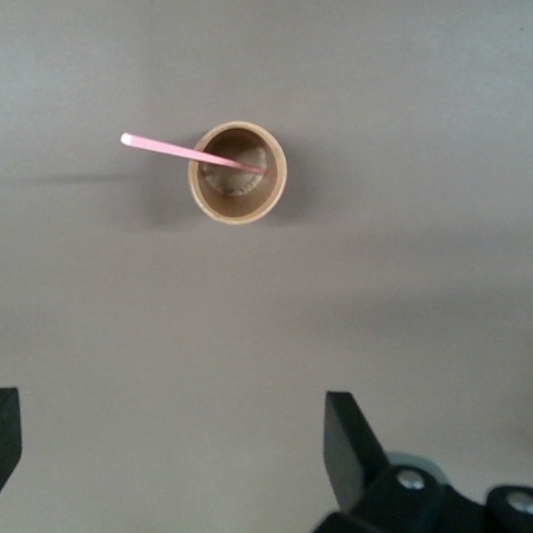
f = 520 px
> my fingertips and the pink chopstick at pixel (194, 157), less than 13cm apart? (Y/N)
N
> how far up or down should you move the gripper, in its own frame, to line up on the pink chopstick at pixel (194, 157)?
up by 7.5cm
